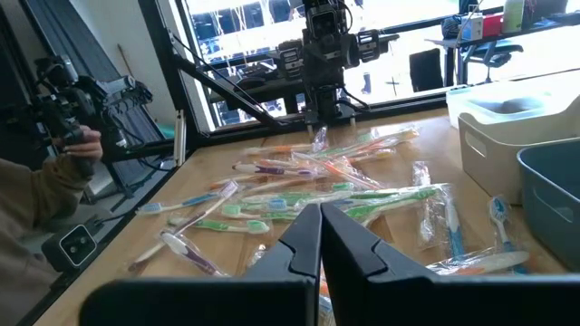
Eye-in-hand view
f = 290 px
Prompt: How far from the tips of my gripper is the blue bin at pixel (x=548, y=161)? Give it in inches.
Response: 12.6 inches

